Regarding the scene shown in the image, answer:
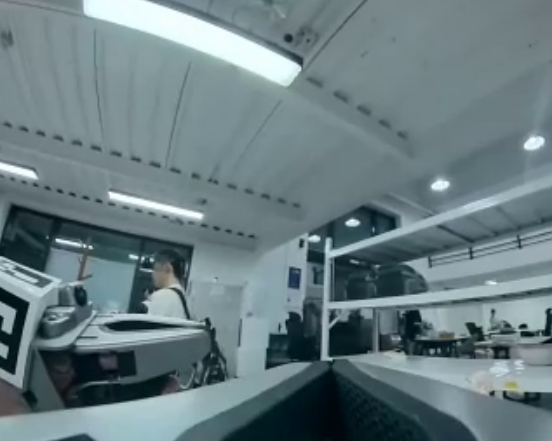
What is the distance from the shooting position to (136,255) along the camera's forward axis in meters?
4.914

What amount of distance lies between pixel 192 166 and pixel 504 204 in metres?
3.045

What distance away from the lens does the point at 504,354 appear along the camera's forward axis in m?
2.105

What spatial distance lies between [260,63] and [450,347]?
4.458 metres

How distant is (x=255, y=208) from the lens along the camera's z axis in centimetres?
362.2

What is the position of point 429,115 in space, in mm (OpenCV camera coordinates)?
(1228, -890, 1869)

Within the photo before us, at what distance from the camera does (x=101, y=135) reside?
2.665 metres

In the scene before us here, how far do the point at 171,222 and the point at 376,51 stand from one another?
15.067ft

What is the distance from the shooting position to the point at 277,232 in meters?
4.757

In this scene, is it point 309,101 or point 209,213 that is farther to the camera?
point 209,213

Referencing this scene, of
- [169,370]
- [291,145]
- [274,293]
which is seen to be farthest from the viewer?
[274,293]

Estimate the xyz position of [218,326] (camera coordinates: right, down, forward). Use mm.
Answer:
(-1051, 1844, 4497)

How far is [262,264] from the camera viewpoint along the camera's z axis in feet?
17.752

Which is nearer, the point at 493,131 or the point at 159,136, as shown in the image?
the point at 493,131

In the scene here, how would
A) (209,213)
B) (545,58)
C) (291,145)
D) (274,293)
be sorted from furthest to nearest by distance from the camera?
(274,293) → (209,213) → (291,145) → (545,58)

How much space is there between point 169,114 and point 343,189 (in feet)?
6.626

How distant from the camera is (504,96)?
142.3 centimetres

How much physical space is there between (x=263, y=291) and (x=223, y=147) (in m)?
3.291

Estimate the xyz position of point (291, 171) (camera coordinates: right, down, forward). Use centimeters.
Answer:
(17.1, -56.0, 301.9)

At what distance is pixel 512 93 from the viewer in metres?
1.356

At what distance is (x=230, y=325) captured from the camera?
4.571 meters

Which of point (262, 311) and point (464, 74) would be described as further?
point (262, 311)

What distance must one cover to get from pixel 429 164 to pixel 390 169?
0.413 meters
